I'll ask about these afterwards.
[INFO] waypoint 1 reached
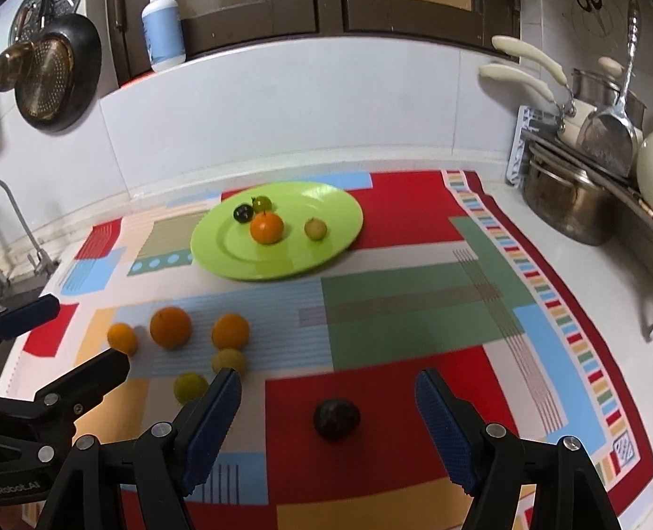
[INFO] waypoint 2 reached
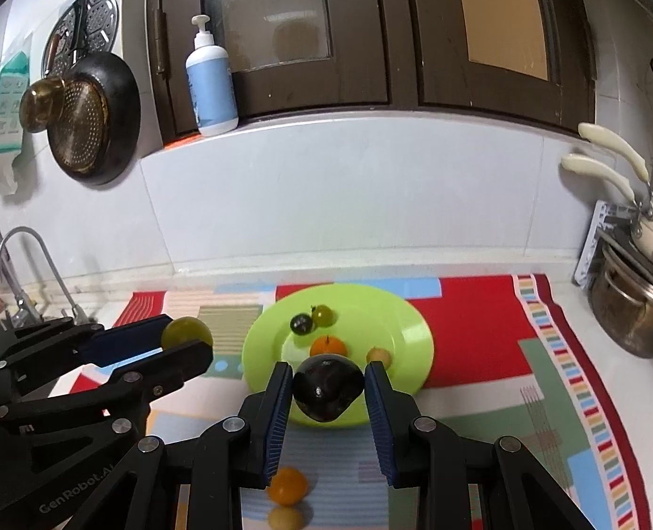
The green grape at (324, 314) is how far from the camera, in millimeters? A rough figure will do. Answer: 349 millimetres
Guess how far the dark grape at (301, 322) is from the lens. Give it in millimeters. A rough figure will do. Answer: 340 millimetres
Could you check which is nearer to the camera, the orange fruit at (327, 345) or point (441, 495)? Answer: point (441, 495)
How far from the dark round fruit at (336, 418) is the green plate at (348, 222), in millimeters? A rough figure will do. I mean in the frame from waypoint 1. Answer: 234 millimetres
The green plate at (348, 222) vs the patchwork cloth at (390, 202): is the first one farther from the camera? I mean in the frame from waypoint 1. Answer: nope
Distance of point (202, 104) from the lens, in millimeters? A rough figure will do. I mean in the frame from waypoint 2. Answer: 315 millimetres
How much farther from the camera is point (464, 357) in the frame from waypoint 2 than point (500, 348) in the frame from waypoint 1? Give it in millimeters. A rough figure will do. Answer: 82 millimetres
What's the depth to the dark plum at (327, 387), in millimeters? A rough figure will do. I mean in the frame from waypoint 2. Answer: 102 millimetres
